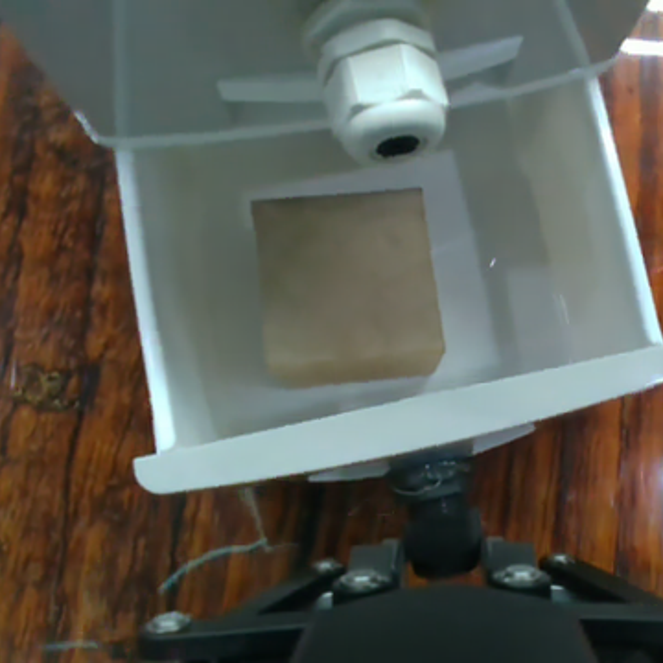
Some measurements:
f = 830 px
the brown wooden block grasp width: 0.056 meters.
